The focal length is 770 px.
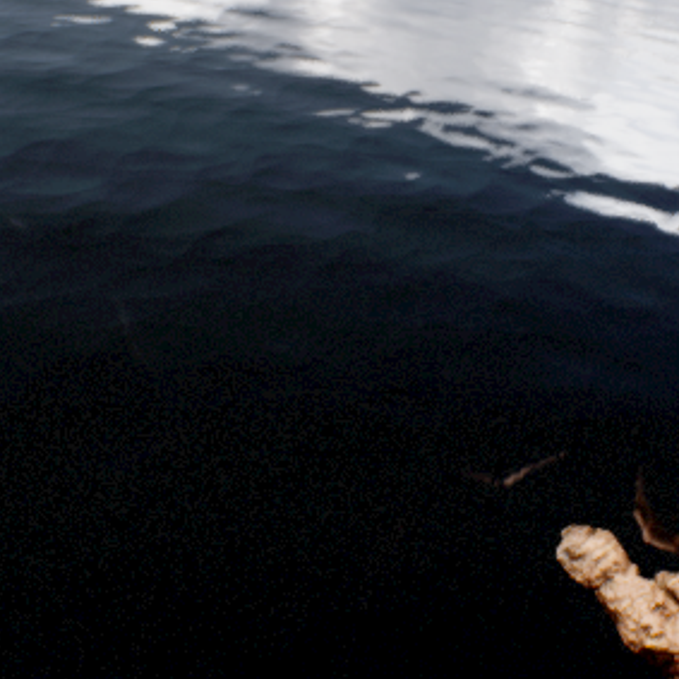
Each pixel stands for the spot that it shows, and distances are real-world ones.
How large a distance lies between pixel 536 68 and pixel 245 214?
4391 centimetres

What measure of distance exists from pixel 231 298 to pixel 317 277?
4.61 m

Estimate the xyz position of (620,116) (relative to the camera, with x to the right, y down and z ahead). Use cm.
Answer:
(2529, -2006, 6453)

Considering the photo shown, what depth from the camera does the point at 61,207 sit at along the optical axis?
1605 inches

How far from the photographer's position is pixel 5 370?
31306 millimetres

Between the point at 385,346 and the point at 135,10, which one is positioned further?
the point at 135,10

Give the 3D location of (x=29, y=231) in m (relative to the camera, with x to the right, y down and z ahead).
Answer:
(-14.64, -5.44, 38.79)

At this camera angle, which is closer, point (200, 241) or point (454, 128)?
point (200, 241)

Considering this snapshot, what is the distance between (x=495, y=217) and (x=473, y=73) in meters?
28.5

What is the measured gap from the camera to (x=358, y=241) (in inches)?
1647

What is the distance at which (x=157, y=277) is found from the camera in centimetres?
3710

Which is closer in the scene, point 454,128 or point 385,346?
point 385,346

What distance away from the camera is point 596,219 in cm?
4751

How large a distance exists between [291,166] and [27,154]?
14.8m

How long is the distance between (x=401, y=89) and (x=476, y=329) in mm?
32504

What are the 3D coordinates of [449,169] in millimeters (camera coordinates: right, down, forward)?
(7582, -11677, 50733)

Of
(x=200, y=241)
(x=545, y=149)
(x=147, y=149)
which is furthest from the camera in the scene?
(x=545, y=149)

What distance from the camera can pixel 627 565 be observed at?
2648 centimetres

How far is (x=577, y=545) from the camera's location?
2692 cm

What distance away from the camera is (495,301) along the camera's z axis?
3876 cm

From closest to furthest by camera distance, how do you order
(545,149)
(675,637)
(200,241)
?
(675,637) < (200,241) < (545,149)

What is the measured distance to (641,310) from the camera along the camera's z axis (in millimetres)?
39679

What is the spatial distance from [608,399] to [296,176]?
23.6 metres
